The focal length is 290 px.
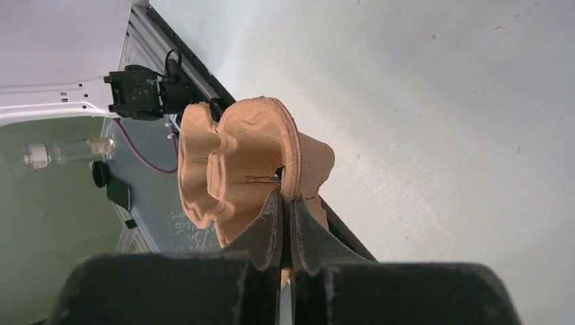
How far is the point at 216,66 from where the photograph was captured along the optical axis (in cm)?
54.0

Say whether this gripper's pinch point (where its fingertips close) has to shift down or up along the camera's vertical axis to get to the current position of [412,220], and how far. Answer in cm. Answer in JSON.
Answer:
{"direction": "down", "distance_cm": 5.3}

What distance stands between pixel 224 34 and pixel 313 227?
1.653 feet

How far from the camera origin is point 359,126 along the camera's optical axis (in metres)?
0.382

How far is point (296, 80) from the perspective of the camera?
43.3 cm

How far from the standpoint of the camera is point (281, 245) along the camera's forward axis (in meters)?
0.085

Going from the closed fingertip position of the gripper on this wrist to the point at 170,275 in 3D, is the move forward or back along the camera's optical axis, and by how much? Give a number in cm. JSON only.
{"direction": "back", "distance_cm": 11.8}

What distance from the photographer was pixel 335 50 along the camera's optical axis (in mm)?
387

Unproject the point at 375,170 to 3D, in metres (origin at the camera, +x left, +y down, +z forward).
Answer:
(-0.110, 0.011, 0.375)

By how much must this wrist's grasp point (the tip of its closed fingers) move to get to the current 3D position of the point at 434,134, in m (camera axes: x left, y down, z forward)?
(-0.163, -0.049, 0.177)

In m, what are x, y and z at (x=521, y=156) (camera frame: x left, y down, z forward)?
(-0.225, -0.006, 0.280)

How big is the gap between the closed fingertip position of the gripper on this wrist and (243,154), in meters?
0.035

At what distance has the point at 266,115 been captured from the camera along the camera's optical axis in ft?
0.465

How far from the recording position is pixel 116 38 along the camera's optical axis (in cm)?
72.6

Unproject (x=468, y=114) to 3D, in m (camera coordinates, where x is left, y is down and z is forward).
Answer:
(-0.186, -0.050, 0.304)

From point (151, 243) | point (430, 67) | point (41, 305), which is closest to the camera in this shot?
point (430, 67)

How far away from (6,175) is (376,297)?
1.672 m

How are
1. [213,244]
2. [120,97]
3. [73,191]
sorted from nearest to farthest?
[120,97] → [213,244] → [73,191]

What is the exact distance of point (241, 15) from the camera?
0.484 m

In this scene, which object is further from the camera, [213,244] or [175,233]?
[175,233]

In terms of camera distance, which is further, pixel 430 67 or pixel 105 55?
pixel 105 55

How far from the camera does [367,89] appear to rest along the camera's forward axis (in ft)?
1.205

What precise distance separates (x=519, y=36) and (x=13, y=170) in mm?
1673

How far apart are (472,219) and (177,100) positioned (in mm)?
505

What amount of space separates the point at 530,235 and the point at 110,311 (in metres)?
0.365

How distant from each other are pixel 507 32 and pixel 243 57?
0.364m

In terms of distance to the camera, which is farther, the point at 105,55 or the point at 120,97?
the point at 105,55
